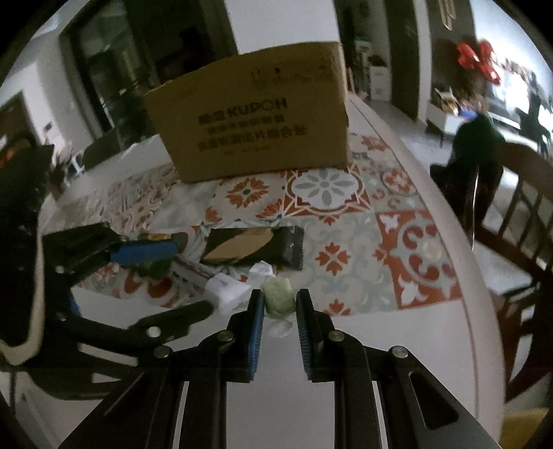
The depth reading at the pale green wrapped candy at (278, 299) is 11.1 cm.
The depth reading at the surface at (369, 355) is 6.5 cm.
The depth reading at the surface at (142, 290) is 17.9 cm.
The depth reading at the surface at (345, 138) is 20.9 cm.
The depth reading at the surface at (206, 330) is 14.4 cm.
